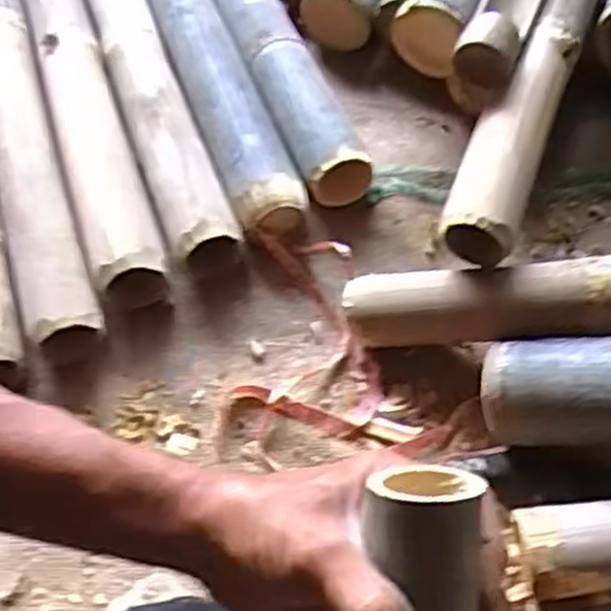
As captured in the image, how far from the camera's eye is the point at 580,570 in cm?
49.5

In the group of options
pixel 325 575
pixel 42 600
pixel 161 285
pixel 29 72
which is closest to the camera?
pixel 325 575

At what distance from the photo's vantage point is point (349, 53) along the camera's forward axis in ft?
2.689

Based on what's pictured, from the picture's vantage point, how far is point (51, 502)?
38.8 centimetres

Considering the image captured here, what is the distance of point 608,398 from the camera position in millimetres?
517

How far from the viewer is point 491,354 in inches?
22.37

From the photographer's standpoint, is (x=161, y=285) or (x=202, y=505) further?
(x=161, y=285)

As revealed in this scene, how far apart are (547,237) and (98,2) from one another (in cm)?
49.0

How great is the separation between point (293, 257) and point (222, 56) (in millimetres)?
217

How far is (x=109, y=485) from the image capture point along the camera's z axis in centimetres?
38.6

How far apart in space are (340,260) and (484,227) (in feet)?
0.528

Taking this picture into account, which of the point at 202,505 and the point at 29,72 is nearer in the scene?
the point at 202,505

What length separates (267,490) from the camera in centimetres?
39.0

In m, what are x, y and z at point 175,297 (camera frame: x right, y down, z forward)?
(-0.107, -0.009, 0.693)

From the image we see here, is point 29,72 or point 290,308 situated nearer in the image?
point 290,308

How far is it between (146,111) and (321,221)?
189mm

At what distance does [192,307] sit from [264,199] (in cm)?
10.7

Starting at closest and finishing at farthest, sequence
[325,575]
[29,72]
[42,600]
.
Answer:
[325,575], [42,600], [29,72]

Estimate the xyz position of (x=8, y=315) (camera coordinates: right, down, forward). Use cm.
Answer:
(-23.2, 0.5, 66.0)

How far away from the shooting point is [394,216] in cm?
69.1

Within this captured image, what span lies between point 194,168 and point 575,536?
413 mm

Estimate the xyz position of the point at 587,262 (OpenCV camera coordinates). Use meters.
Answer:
(0.198, -0.031, 0.554)

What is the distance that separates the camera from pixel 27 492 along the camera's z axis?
0.385 metres
